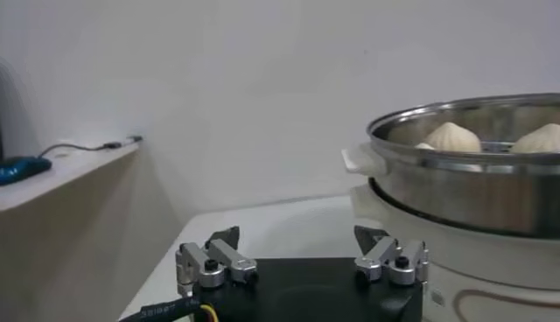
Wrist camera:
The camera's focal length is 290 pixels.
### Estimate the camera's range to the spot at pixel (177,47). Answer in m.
0.62 m

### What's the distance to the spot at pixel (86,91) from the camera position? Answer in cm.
66 cm

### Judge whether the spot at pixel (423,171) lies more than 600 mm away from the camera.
no

